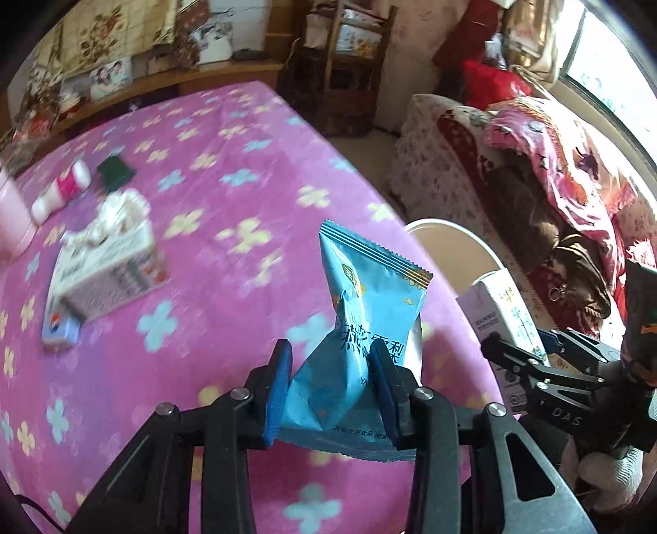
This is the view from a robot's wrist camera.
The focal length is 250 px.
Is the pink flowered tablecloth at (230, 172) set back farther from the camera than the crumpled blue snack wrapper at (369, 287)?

yes

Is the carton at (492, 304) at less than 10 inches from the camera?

yes

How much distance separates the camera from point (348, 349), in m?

0.102 meters

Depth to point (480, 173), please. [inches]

22.8 inches

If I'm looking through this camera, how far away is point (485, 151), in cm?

54.6 centimeters

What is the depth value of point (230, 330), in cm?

18.1 centimeters

